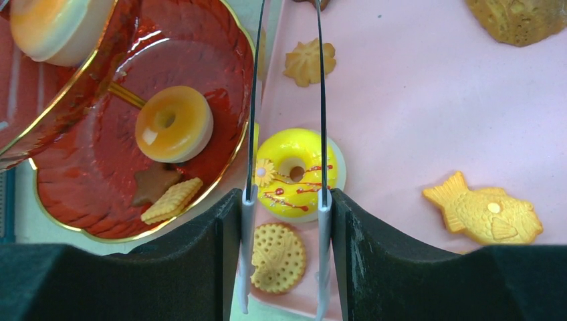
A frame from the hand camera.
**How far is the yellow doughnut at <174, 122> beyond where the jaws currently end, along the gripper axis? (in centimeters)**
Roughly 9.2 cm.

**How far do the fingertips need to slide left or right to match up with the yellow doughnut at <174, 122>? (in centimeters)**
Left 9.1 cm.

